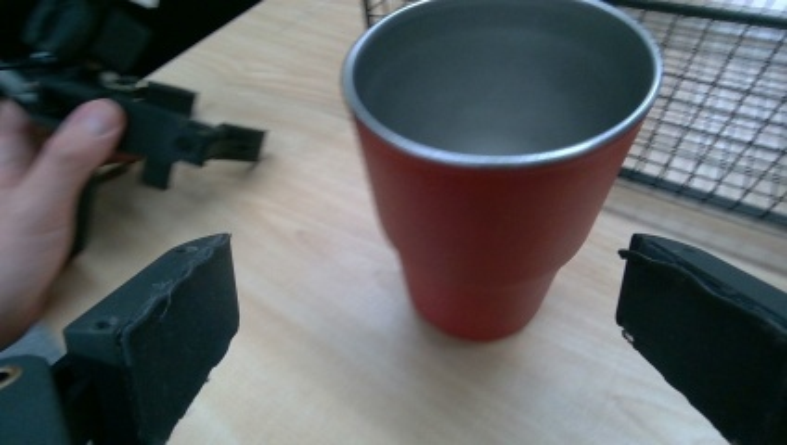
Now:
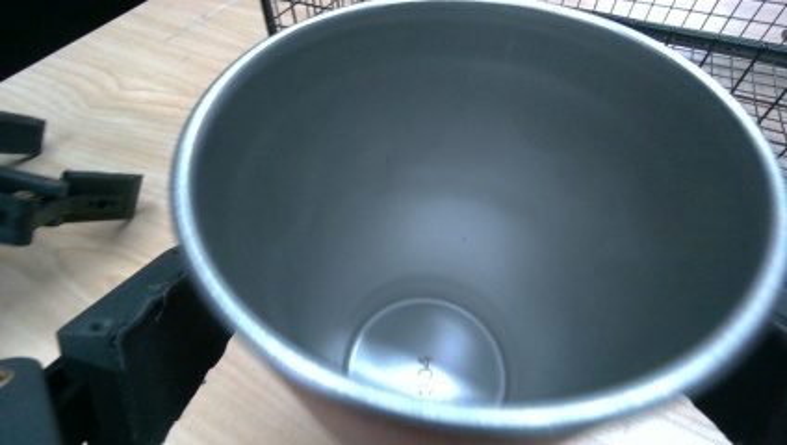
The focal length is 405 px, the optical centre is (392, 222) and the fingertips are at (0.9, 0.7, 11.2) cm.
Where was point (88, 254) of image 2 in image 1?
[228, 187]
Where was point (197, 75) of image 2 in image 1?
[303, 59]
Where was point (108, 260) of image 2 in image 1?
[242, 191]
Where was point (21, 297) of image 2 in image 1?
[188, 211]
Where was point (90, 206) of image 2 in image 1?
[235, 149]
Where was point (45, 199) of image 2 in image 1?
[213, 138]
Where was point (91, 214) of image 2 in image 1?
[235, 154]
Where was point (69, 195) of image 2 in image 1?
[226, 138]
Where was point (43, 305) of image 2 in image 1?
[202, 217]
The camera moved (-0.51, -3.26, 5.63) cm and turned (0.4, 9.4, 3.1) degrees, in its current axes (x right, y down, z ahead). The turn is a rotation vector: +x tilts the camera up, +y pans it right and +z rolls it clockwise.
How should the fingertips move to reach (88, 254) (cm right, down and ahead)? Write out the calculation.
Same point in image 1: (228, 187)
Lens distortion: small
Corrected for the turn = (228, 187) rotated by (-0.4, -9.4, -3.1) degrees = (143, 199)
Disparity in x = 143 - 88 = 55 px
Pixels from centre = 143 - 392 = -249 px
Depth = (focal length * move right - pixels from centre * move ahead) / disparity = (405 * (-0.51) - (-249) * 5.63) / 55 = (-206.55 - (-1401.87)) / 55 = 1195.32 / 55 = 21.7 cm
Right of the camera ≈ -16.5 cm
Down from the camera ≈ 1.8 cm
From the fingertips = (right, down, depth) - fingertips = (-16.5, 1.8, 21.7) - (0.9, 0.7, 11.2) = (-17.4, 1.1, 10.5) cm
Between the fingers? no
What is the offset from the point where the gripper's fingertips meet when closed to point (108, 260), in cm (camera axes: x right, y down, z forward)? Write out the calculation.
Same point in image 1: (242, 191)
Lens distortion: small
Corrected for the turn = (242, 191) rotated by (-0.4, -9.4, -3.1) degrees = (159, 202)
Disparity in y = 202 - 260 = -58 px
Pixels from centre = 202 - 222 = -20 px
Depth = (focal length * move down - pixels from centre * move ahead) / disparity = (405 * (-3.26) - (-20) * 5.63) / (-58) = (-1320.3 - (-112.6)) / (-58) = -1207.7 / (-58) = 20.8 cm
Right of the camera = (x - centre x) * depth / focal length = (108 - 392) * 20.8 / 405 = -14.6 cm
Down from the camera = (y - centre y) * depth / focal length = (260 - 222) * 20.8 / 405 = 2.0 cm
From the fingertips = (right, down, depth) - fingertips = (-14.6, 2.0, 20.8) - (0.9, 0.7, 11.2) = (-15.5, 1.3, 9.6) cm
Between the fingers? no
